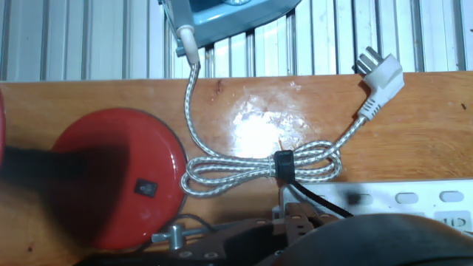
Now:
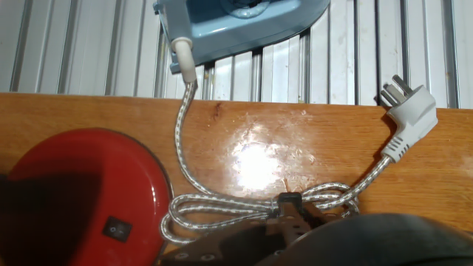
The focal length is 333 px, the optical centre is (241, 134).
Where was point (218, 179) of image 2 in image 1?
[223, 144]
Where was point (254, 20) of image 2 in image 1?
[246, 6]
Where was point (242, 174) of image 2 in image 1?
[244, 138]
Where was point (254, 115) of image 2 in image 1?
[250, 88]
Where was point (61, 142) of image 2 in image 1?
[92, 121]
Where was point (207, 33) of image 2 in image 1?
[206, 20]
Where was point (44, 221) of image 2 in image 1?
[85, 185]
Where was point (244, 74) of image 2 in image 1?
[240, 52]
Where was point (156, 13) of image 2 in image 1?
[159, 3]
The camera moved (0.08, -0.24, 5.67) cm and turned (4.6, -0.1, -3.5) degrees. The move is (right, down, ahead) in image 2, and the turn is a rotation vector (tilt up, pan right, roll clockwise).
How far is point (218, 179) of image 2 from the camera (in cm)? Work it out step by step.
Same point in image 1: (223, 144)
Lens distortion: small
Without the rotation = (223, 144) rotated by (-4.6, 0.1, 3.5) degrees = (222, 170)
Disparity in y = 170 - 179 = -9 px, too small to triangulate
Estimated depth ≈ 29.6 cm
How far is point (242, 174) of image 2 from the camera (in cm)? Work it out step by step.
Same point in image 1: (244, 138)
Lens distortion: small
Without the rotation = (244, 138) rotated by (-4.6, 0.1, 3.5) degrees = (244, 165)
Disparity in y = 165 - 174 = -9 px, too small to triangulate
Estimated depth ≈ 29.6 cm
